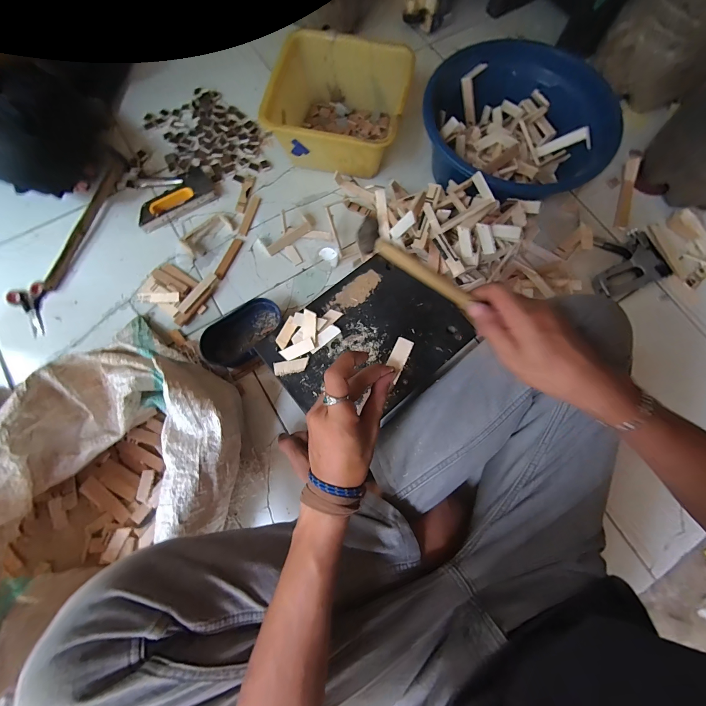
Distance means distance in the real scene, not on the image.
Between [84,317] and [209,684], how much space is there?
2.104ft

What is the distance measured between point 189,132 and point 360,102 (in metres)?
0.400

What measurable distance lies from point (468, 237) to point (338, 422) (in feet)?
1.203

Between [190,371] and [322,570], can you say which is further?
[190,371]

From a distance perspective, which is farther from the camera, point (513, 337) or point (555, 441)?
point (555, 441)

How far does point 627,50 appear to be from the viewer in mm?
646

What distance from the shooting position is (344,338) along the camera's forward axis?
45.6 cm

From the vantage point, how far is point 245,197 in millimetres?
665

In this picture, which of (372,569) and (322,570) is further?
(372,569)

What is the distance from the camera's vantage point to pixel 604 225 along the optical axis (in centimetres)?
65.3

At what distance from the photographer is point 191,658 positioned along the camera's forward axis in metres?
0.256

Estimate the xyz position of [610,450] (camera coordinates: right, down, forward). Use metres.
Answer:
(0.318, 0.120, 0.374)

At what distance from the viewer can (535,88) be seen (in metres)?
0.611

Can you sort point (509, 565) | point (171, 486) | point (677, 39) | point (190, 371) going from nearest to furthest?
point (509, 565) → point (171, 486) → point (190, 371) → point (677, 39)

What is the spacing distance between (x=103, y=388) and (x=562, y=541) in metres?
0.664

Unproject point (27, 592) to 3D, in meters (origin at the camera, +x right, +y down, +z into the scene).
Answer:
(-0.485, 0.357, 0.452)

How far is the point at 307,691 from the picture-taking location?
245mm

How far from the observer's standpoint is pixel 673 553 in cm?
50.9

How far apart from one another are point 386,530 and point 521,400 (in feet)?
0.774

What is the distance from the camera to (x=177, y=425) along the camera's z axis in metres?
0.442

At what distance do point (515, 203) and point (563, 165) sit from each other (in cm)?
24.0

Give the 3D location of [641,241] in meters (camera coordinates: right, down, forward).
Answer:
(0.583, -0.225, 0.613)

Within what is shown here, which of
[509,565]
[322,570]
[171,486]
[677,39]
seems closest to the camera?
[322,570]
